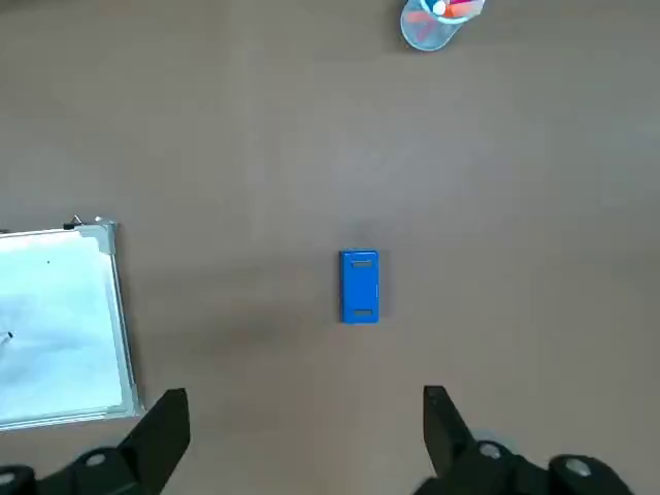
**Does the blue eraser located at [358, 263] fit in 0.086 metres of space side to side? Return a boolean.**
True

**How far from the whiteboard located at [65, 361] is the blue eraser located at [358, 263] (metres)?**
About 0.466 metres

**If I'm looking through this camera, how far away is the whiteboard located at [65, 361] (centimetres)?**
About 59.9 centimetres

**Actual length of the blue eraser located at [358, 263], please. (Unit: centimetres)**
About 11.0 centimetres

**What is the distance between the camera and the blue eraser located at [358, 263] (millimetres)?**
About 584 millimetres

